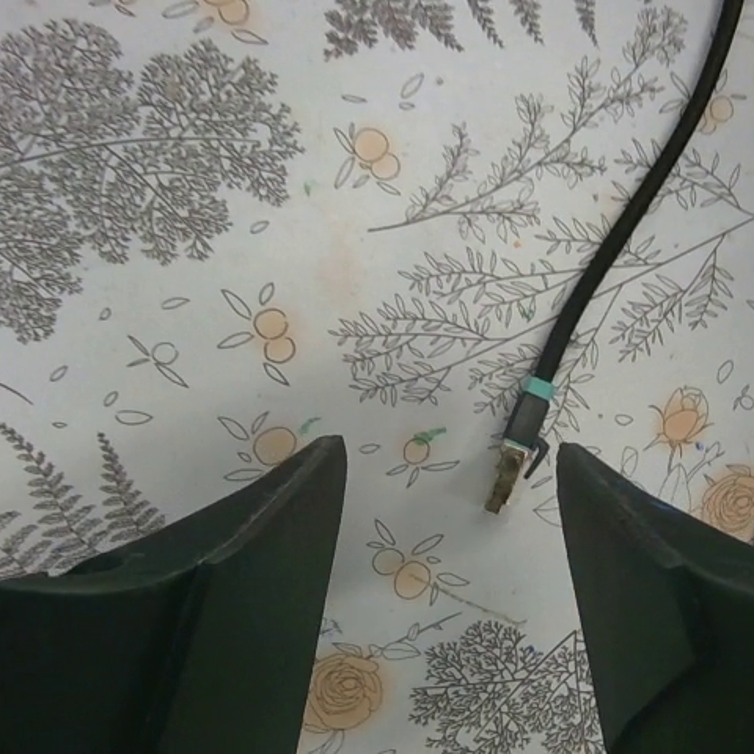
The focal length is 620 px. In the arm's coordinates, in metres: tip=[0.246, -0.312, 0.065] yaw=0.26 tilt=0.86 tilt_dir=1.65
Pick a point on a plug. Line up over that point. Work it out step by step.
Plug: at (509, 472)
Where the gripper would land: (421, 434)
Offset right in the image: about 0.026 m
Offset up in the image: about -0.011 m
Image right, in the arm's axes = (cos(yaw), sin(yaw)) = (cos(0.26), sin(0.26)) = (0.966, 0.257)
Image up, in the arm's axes = (-sin(yaw), cos(yaw)) = (-0.257, 0.966)
Move = offset right * image right + offset up * image up = 0.026 * (0.966, 0.257) + (-0.011) * (-0.257, 0.966) = (0.028, -0.004) m
New position = tip + move = (0.246, -0.312) + (0.028, -0.004) = (0.274, -0.316) m
Distance to move = sqrt(0.028^2 + (-0.004)^2) = 0.028 m
Lined up before moving (within 0.02 m)? 0.028 >= 0.02, so no
